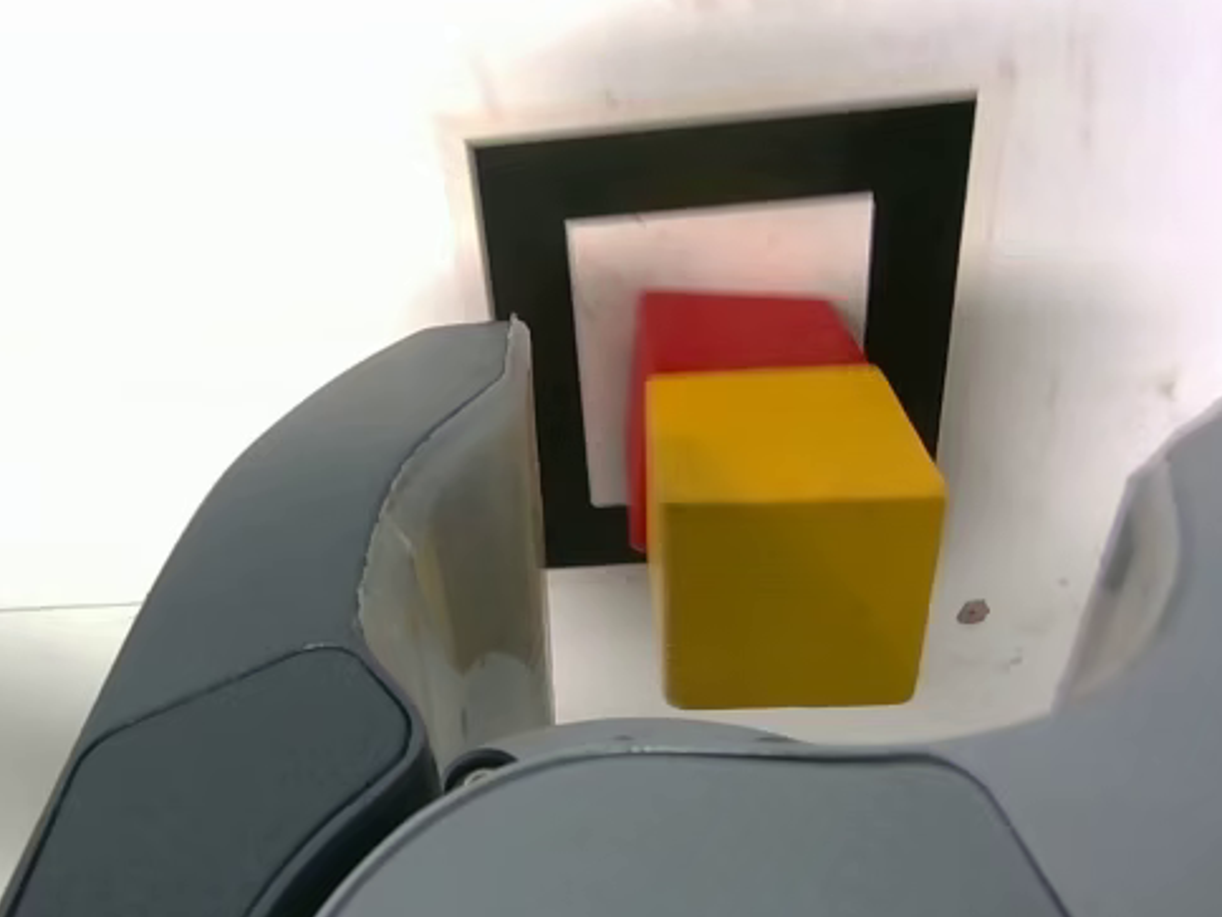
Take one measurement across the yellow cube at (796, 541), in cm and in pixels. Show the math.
Actual size ≈ 5.7 cm
Edges: (792, 366), (801, 707)
Size in pixels = √((801 − 792)² + (707 − 366)²) = 341 px
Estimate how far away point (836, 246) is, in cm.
20.1
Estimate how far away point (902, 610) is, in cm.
14.8
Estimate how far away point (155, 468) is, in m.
0.24
